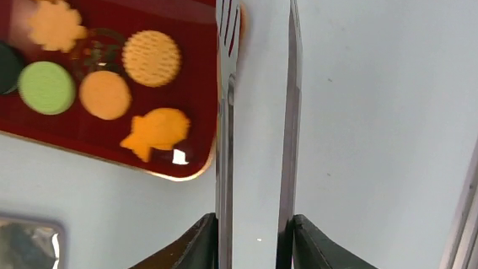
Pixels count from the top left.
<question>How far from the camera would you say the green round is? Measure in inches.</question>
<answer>11.1</answer>
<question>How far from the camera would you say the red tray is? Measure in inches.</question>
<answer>11.2</answer>
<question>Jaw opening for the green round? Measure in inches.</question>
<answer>1.9</answer>
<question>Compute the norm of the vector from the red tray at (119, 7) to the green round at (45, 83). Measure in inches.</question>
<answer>3.6</answer>
